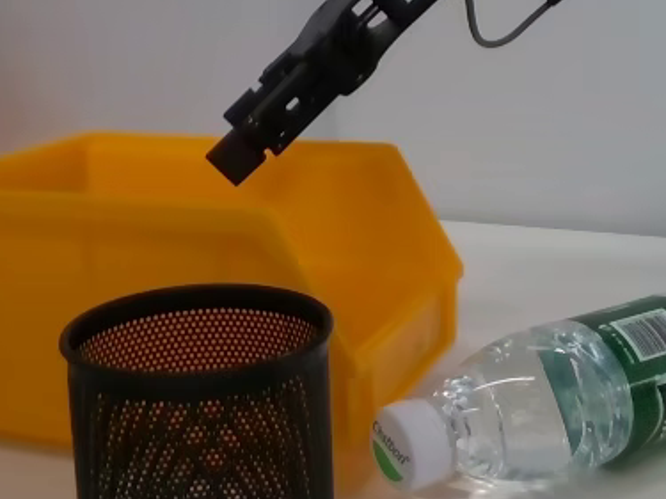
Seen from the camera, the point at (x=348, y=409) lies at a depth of 41 cm.
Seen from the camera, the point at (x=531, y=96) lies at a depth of 82 cm.
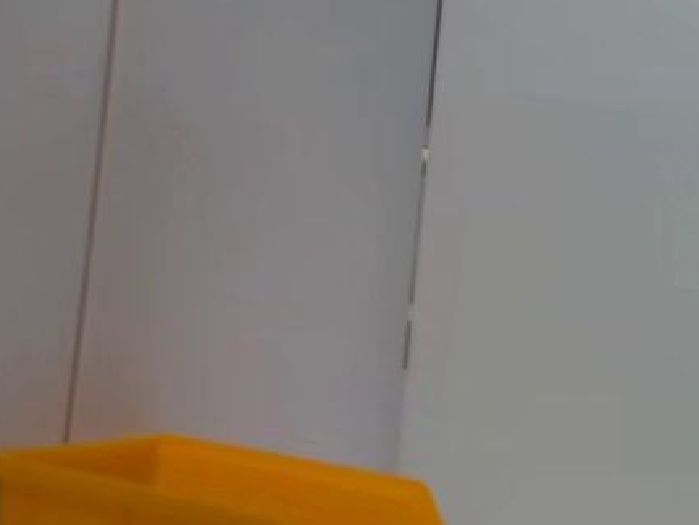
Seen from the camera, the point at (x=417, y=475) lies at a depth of 87 cm.
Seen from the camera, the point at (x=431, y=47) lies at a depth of 89 cm.
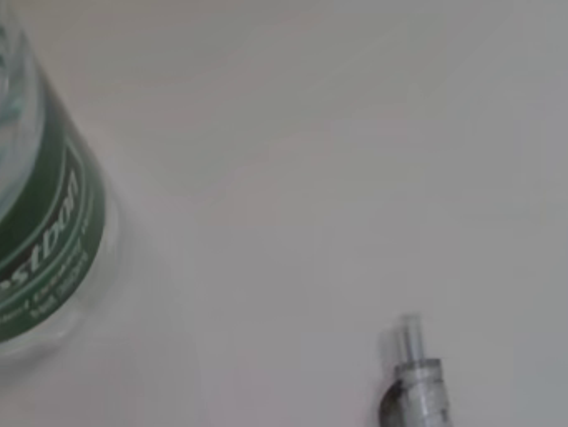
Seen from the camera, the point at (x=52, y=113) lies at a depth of 18 cm.
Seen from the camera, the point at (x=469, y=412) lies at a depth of 23 cm.
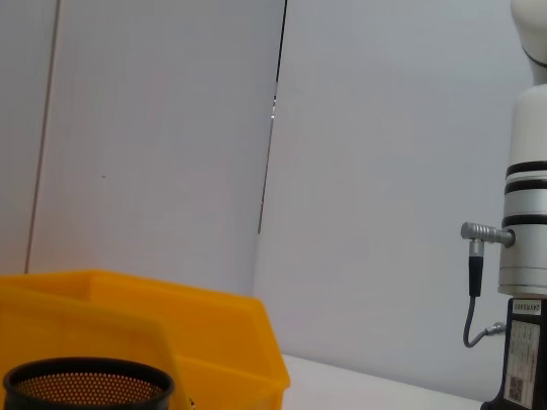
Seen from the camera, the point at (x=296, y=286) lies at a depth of 85 cm.
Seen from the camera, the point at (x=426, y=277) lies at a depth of 78 cm.
